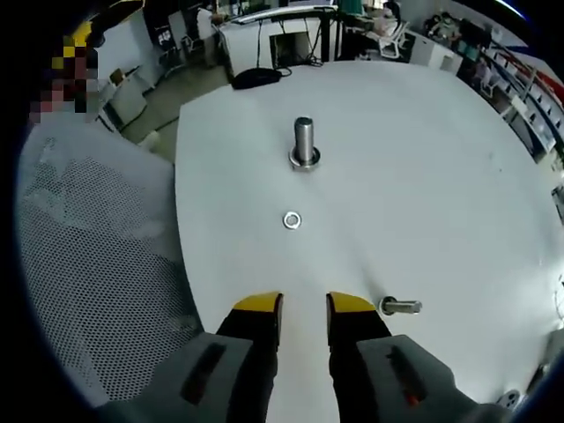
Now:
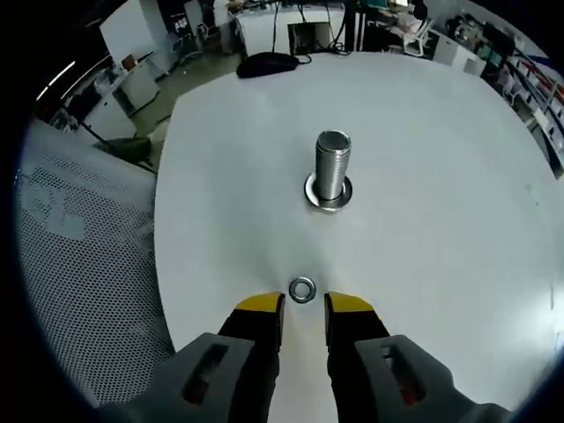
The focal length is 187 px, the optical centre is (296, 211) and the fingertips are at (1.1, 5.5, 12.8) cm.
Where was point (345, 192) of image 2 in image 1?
[315, 156]
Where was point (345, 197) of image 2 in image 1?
[316, 158]
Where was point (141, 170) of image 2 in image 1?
[162, 161]
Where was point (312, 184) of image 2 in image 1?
[294, 153]
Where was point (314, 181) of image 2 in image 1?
[295, 150]
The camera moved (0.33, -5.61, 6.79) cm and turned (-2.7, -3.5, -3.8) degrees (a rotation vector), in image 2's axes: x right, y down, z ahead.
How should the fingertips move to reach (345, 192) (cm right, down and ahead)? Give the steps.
Match in image 1: (315, 156)
Lens distortion: too large to triangulate
Depth ≈ 13.4 cm
Right of the camera = (x - centre x) · depth / focal length = (345 - 296) · 13.4 / 187 = 3.5 cm
Down from the camera = (y - centre y) · depth / focal length = (192 - 211) · 13.4 / 187 = -1.4 cm
From the fingertips = (right, down, depth) - fingertips = (3.5, -1.4, 13.4) - (1.1, 5.5, 12.8) = (2.4, -6.9, 0.6) cm
Would the fingertips close on that exact spot? no
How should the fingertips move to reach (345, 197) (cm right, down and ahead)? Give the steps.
Match in image 1: (316, 158)
Lens distortion: too large to triangulate
Depth ≈ 13.3 cm
Right of the camera = (x - centre x) · depth / focal length = (345 - 296) · 13.3 / 187 = 3.5 cm
Down from the camera = (y - centre y) · depth / focal length = (197 - 211) · 13.3 / 187 = -1.0 cm
From the fingertips = (right, down, depth) - fingertips = (3.5, -1.0, 13.3) - (1.1, 5.5, 12.8) = (2.4, -6.5, 0.5) cm
Would the fingertips close on that exact spot? no
